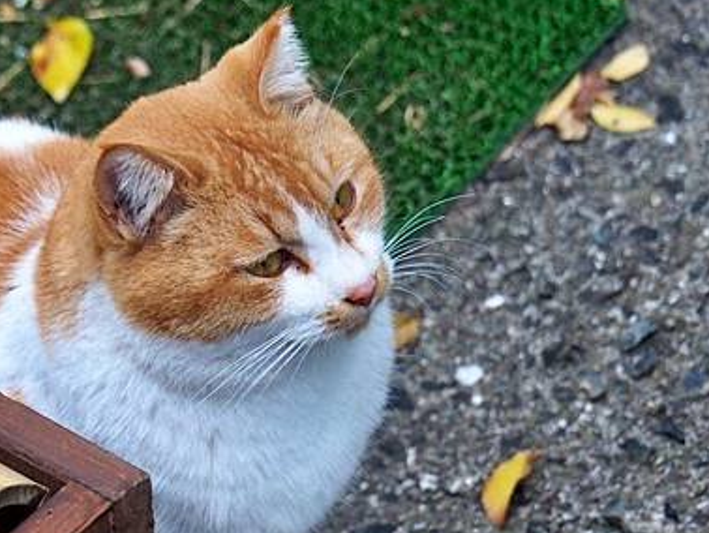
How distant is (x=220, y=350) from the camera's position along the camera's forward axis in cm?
207

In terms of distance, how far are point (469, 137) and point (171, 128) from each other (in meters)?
1.29

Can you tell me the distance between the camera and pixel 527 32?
3.43m

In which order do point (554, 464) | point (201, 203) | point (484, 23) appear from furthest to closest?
point (484, 23) → point (554, 464) → point (201, 203)

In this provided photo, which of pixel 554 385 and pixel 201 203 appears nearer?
pixel 201 203

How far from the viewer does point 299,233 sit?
2061mm

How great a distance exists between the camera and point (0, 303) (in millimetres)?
2267

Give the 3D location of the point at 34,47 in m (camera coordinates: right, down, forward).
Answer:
(-0.66, -0.45, 3.51)

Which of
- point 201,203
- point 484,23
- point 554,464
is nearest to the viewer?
point 201,203

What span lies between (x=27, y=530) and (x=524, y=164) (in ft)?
6.11

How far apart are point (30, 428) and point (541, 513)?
4.24 ft

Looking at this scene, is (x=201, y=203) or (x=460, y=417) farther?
(x=460, y=417)

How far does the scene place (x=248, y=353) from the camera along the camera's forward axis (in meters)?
2.08

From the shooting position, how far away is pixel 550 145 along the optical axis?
3279mm

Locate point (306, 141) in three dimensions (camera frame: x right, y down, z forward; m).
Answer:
(-0.06, -0.16, 2.15)

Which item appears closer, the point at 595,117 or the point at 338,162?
the point at 338,162

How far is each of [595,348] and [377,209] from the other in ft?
2.91

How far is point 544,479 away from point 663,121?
82 cm

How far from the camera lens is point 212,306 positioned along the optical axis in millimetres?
2029

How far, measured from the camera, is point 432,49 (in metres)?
3.45

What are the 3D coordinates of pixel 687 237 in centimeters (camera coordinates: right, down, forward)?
(59, -5, 308)

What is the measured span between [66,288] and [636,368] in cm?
117

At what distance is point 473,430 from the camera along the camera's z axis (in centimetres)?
290
